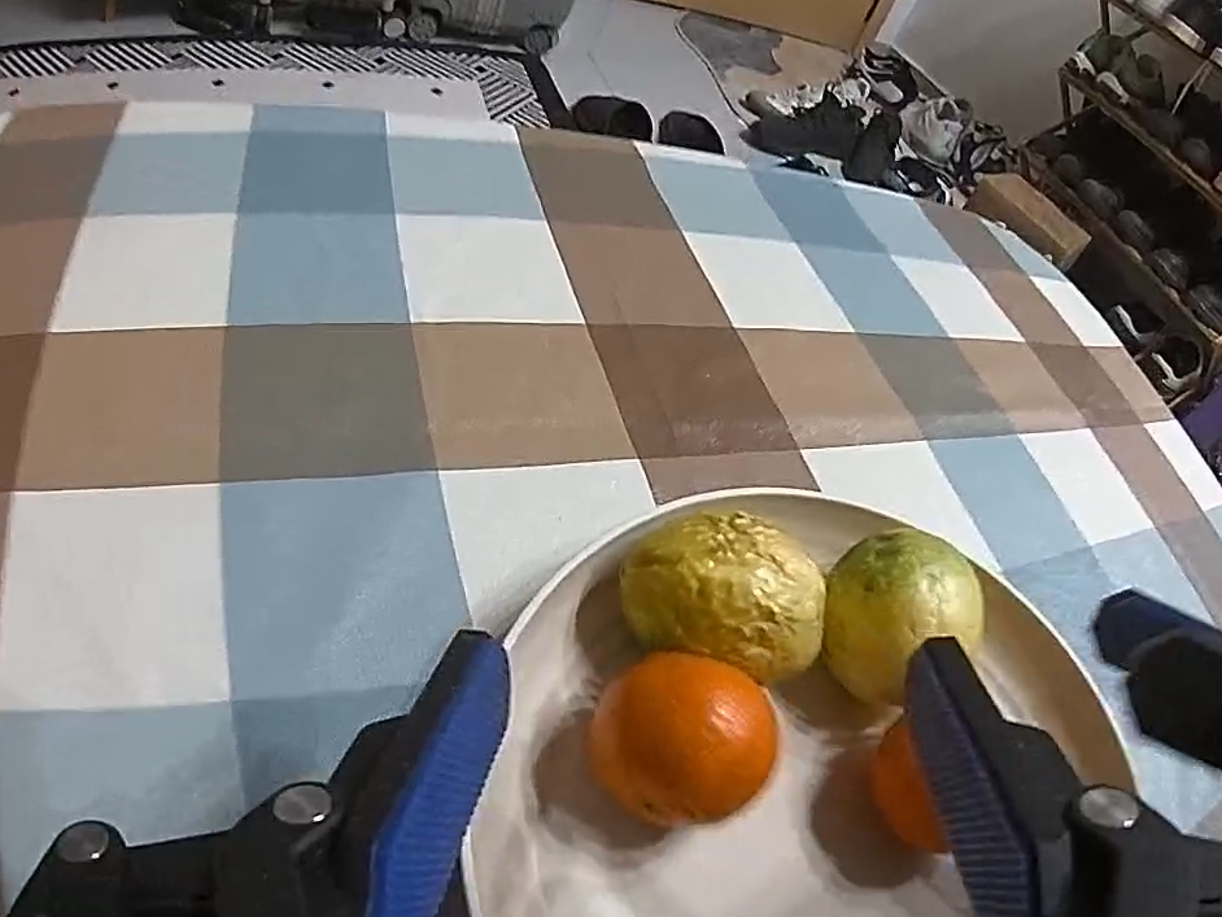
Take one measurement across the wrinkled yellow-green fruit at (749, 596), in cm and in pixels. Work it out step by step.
Physical span ≈ 4.9 cm
Edges: (627, 559), (822, 619)
Span in pixels = √((822 - 627)² + (619 - 559)²) = 204 px
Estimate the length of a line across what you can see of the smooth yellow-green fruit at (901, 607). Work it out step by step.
Physical span ≈ 4.7 cm
Edges: (825, 660), (969, 561)
Span in pixels = √((969 - 825)² + (660 - 561)²) = 175 px
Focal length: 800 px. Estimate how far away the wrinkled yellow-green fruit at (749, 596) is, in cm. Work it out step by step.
Distance = focal length · physical span / span in pixels = 800 · 4.9 / 204 = 19.2 cm
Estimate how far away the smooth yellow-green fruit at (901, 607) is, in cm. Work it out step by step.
Distance = focal length · physical span / span in pixels = 800 · 4.7 / 175 = 21.5 cm
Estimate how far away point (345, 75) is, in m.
1.188
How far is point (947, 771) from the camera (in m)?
0.099
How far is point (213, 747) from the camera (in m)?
0.148
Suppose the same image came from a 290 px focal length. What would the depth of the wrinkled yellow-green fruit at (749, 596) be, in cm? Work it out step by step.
Distance = focal length · physical span / span in pixels = 290 · 4.9 / 204 = 7.0 cm
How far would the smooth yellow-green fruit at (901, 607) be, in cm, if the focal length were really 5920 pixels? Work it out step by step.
Distance = focal length · physical span / span in pixels = 5920 · 4.7 / 175 = 159.0 cm
